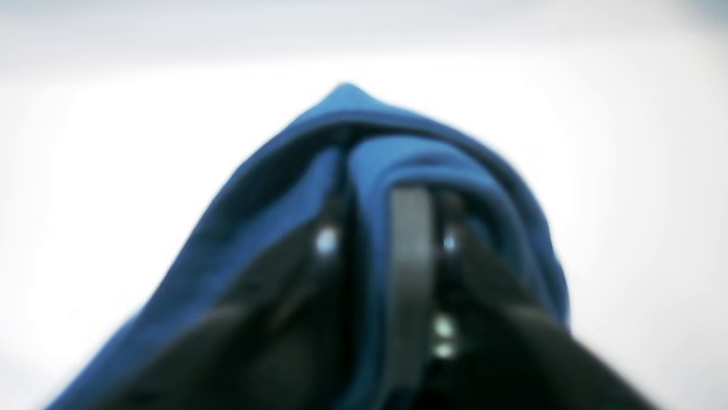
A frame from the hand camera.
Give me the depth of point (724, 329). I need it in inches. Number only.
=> 11
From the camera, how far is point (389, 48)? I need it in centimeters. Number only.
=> 36
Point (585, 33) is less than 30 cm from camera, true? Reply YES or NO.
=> NO
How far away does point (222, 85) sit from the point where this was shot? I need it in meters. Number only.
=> 0.34
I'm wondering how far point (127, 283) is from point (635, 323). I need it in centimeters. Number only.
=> 29
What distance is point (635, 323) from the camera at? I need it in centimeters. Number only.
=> 28
